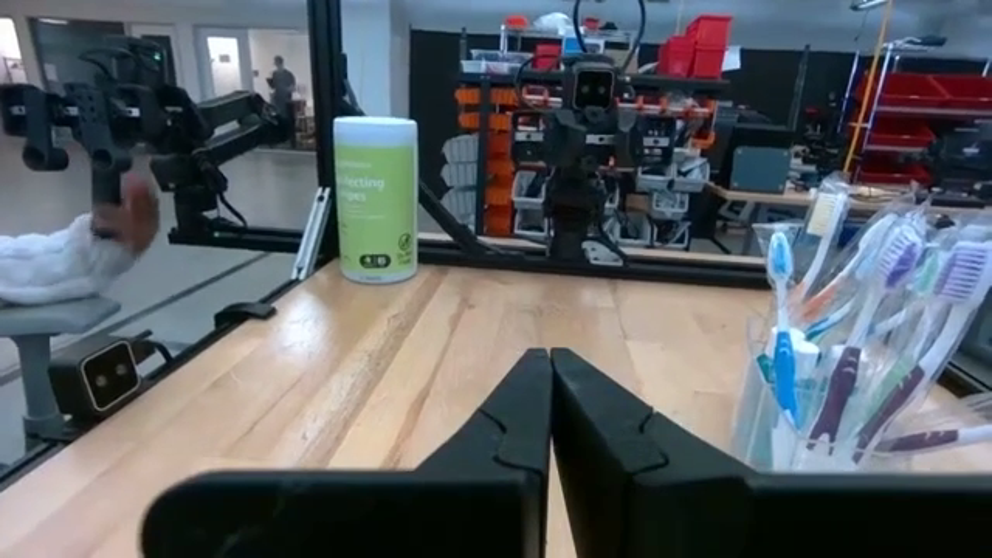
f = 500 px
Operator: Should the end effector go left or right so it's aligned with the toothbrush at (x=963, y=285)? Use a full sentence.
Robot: The toothbrush at (x=963, y=285) is positioned to the gripper's right.
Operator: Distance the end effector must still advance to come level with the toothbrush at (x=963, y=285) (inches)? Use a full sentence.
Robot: The remaining forward travel before the fingers are even with the toothbrush at (x=963, y=285) is 3.9 inches.
